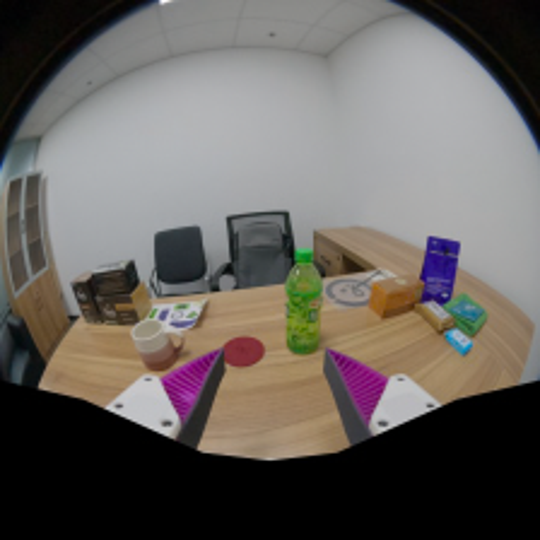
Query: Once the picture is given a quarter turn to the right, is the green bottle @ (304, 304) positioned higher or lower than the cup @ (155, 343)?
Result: lower
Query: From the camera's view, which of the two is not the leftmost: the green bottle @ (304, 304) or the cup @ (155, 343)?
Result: the green bottle
